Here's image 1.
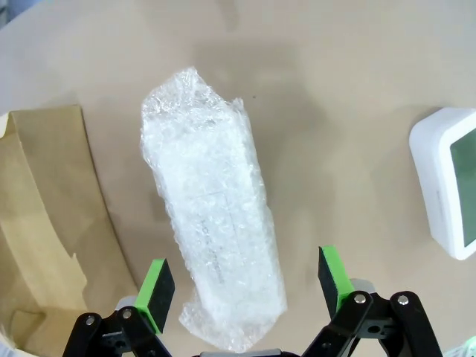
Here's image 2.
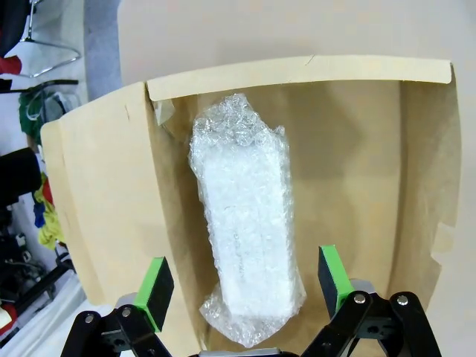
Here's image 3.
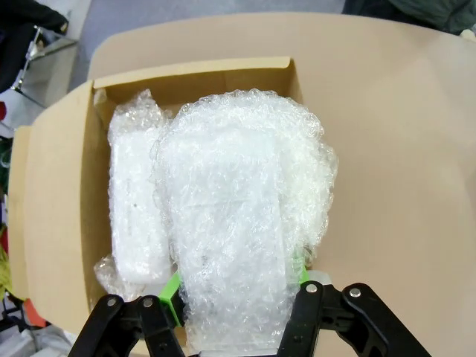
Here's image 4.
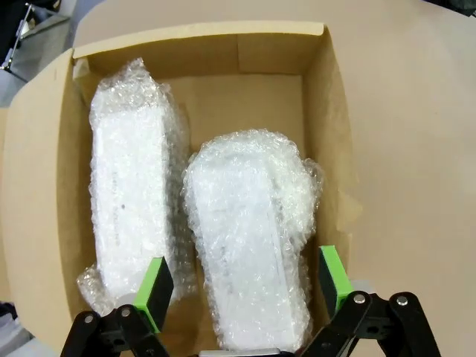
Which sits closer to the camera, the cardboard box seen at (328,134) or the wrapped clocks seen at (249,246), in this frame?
The wrapped clocks.
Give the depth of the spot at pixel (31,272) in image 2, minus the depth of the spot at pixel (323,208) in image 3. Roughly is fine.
154 centimeters.
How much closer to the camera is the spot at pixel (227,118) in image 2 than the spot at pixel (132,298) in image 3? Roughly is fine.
4 centimeters.
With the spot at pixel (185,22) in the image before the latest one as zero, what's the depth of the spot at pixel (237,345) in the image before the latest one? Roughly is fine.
Around -20 centimeters.
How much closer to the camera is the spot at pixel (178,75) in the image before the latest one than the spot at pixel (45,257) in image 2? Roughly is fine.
142 centimeters.
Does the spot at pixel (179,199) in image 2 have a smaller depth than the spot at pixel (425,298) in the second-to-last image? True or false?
True.
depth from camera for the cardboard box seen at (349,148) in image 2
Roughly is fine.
Around 22 centimeters.
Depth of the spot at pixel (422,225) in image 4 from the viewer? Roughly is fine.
Around 23 centimeters.
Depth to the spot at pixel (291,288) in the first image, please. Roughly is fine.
Around 25 centimeters.
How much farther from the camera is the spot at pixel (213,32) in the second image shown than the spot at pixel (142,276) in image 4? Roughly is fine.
6 centimeters.
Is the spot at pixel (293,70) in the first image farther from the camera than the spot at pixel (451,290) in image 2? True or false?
False.
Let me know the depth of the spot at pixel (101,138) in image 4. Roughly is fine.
Around 16 centimeters.
